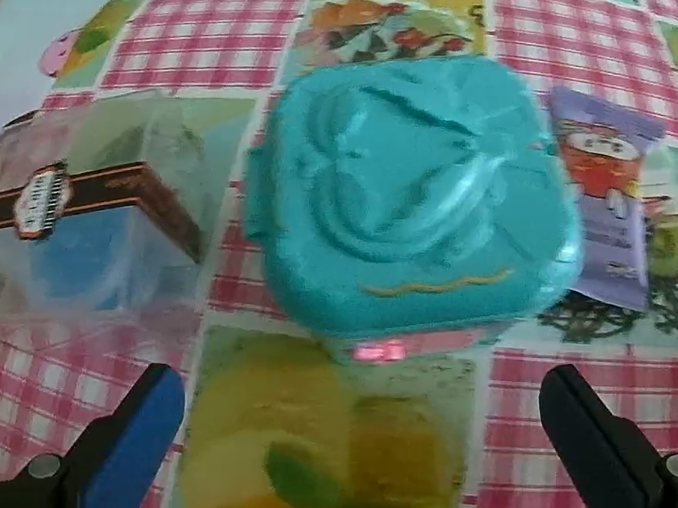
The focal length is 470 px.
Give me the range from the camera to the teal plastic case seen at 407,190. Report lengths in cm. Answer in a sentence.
In this image, the depth of the teal plastic case seen at 407,190 is roughly 10.9 cm.
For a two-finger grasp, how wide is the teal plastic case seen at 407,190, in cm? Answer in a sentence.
The width of the teal plastic case seen at 407,190 is 8.6 cm.
